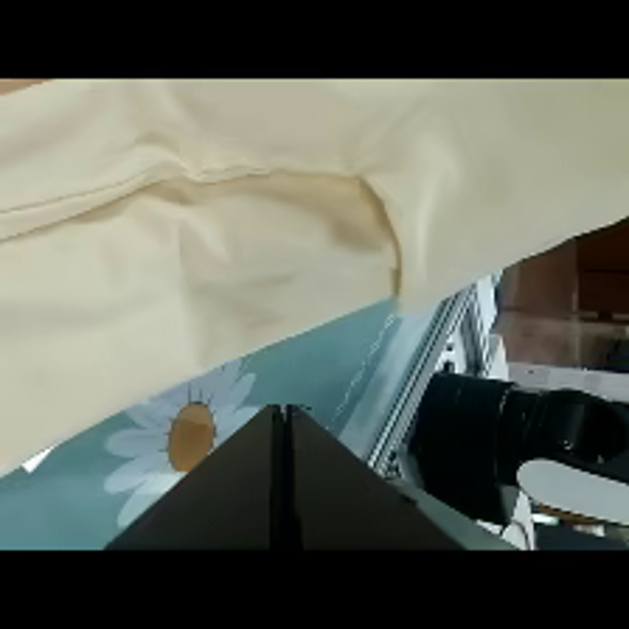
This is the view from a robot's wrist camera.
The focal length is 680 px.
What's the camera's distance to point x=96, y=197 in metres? About 0.283 metres
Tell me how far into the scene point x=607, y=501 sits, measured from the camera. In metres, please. About 0.508 metres
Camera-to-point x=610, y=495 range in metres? About 0.506 metres
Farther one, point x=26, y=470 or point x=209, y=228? Point x=209, y=228
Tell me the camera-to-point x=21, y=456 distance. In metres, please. About 0.264 metres
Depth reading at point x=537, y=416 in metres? About 0.546 metres
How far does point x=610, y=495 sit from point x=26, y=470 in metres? About 0.424 metres
